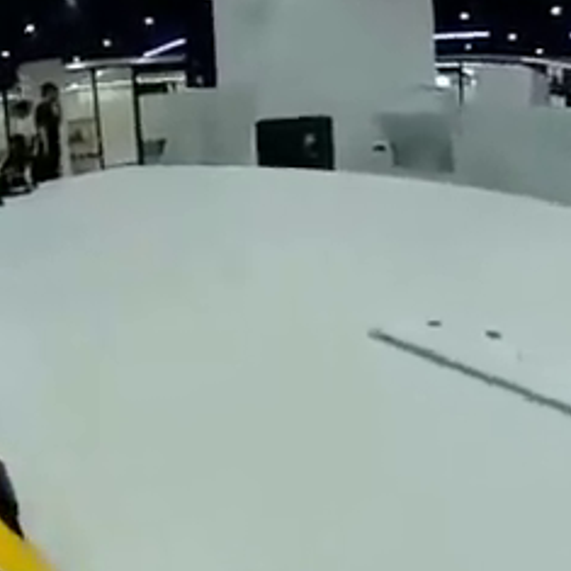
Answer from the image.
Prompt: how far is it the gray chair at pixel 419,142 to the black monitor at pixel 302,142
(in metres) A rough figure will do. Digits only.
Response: 0.59

